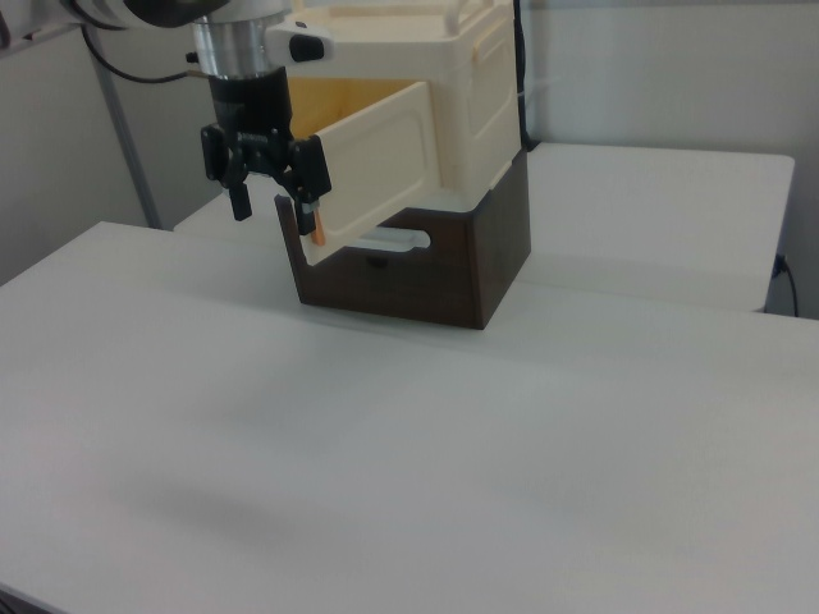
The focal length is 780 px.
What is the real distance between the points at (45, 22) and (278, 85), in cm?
20.7
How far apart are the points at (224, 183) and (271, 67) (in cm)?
15.0
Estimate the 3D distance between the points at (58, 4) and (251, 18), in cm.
16.4
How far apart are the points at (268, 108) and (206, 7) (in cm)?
11.6
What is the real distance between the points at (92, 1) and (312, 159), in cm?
23.6
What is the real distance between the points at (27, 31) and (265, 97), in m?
0.208
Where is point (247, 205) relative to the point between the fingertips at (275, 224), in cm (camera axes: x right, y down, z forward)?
-3.5, -2.3, 2.0
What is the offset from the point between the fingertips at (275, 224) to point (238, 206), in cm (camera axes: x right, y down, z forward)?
-4.2, -2.1, 0.8
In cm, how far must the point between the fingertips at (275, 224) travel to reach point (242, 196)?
5.1
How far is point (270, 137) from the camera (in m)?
0.771
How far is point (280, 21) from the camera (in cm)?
73.0
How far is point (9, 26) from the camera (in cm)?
64.6
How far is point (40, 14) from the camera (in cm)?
66.9
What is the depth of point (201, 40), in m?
0.716
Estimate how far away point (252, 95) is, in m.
0.739
